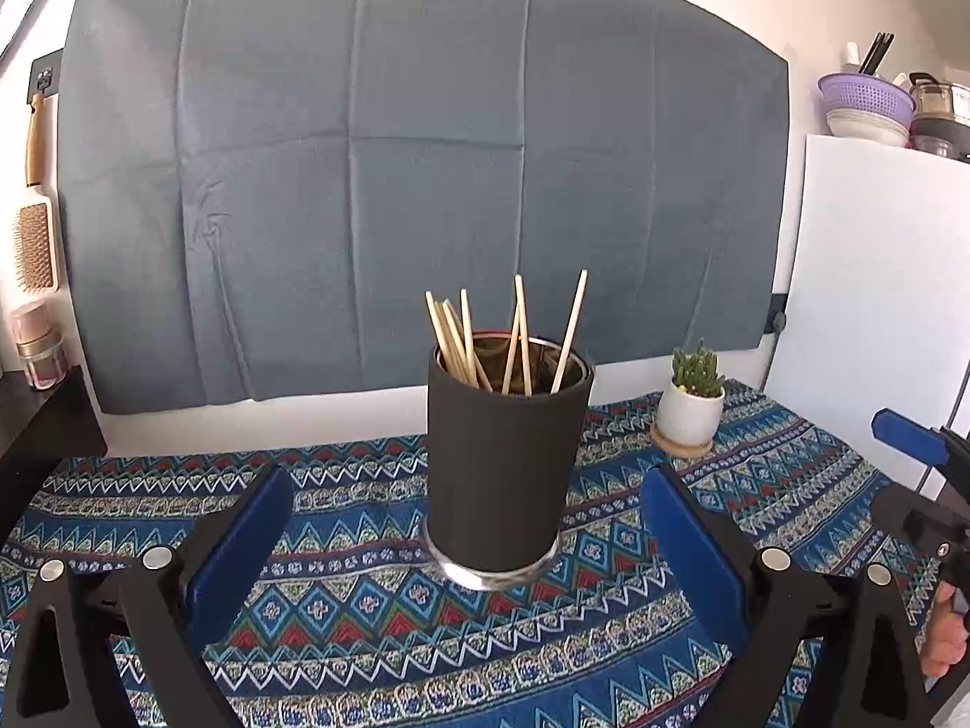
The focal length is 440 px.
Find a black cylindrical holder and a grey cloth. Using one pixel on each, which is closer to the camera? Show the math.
Black cylindrical holder: at (499, 454), depth: about 24.7 cm
Grey cloth: at (311, 124), depth: about 40.2 cm
Depths: 24.7 < 40.2
Closer to the camera: black cylindrical holder
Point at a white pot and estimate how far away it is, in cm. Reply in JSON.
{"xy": [686, 419], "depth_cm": 43.2}
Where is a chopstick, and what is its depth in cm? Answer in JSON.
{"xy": [577, 308], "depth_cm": 29.0}
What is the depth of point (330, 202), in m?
0.44
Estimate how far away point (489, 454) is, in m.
0.25
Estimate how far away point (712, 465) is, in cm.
41.6
